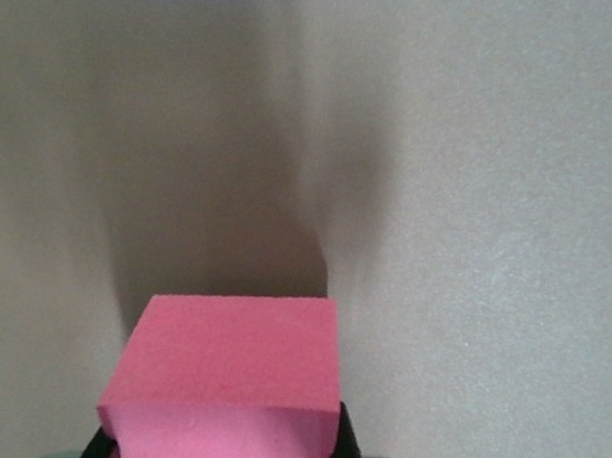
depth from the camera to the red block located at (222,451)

It's roughly 4.9 in from the lens.

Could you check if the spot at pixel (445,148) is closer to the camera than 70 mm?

No.

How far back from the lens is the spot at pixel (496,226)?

Roughly 6.8 in.

